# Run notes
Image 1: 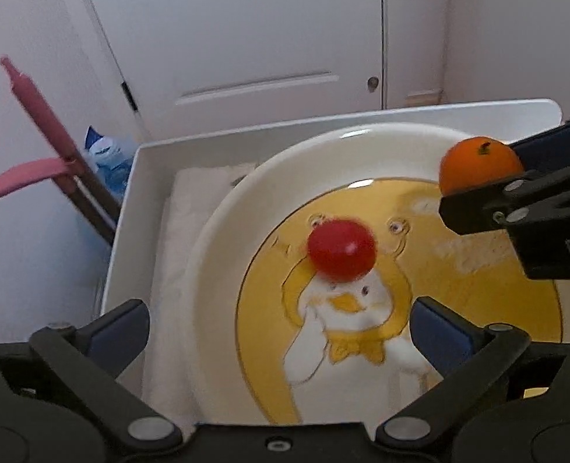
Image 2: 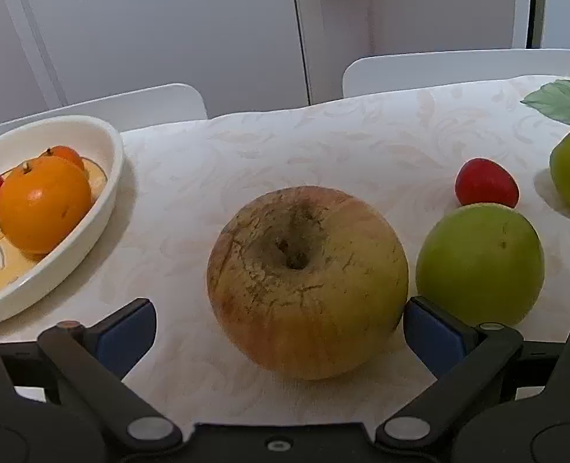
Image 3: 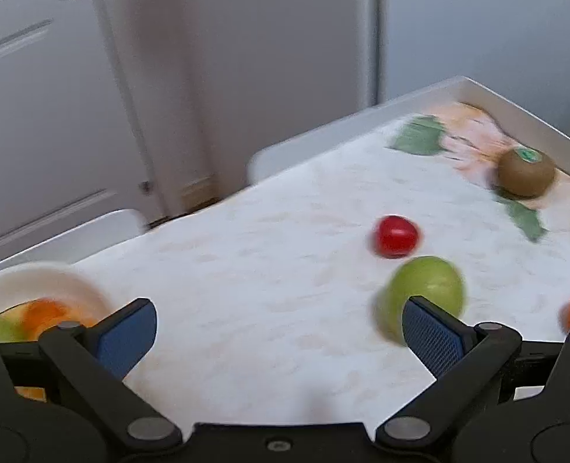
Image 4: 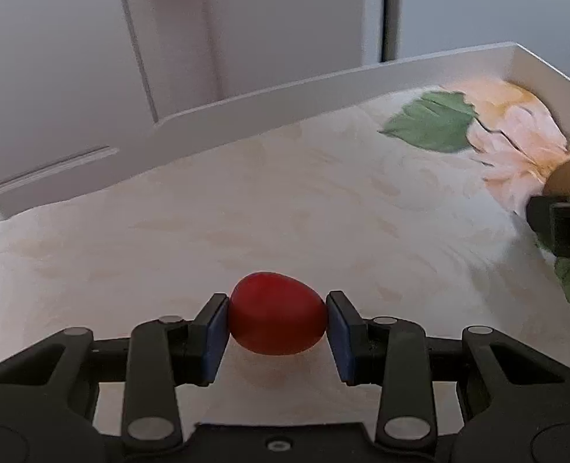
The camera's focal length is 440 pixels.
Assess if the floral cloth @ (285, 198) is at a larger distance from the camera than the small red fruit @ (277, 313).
yes
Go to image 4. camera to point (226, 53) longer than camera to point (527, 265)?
yes
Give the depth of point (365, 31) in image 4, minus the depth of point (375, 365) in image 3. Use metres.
0.051 m
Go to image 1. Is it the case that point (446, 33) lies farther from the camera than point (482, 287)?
yes
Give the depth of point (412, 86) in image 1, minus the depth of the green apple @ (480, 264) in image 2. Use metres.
1.101 m
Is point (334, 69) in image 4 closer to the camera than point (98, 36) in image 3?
yes
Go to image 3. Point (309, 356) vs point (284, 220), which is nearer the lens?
point (309, 356)
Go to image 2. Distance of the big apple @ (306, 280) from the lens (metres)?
0.134 m
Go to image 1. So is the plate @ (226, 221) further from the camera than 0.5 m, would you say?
no
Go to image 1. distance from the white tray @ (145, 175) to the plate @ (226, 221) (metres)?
0.065 m
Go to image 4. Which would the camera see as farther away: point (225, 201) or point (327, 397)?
point (225, 201)
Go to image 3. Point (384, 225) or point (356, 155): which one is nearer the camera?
point (384, 225)
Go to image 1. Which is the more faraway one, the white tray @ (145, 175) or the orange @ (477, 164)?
the white tray
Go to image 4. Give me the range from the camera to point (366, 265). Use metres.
0.200 m
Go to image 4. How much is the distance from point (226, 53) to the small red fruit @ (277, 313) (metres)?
0.875 m
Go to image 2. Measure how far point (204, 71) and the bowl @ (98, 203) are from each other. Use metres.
1.057 m
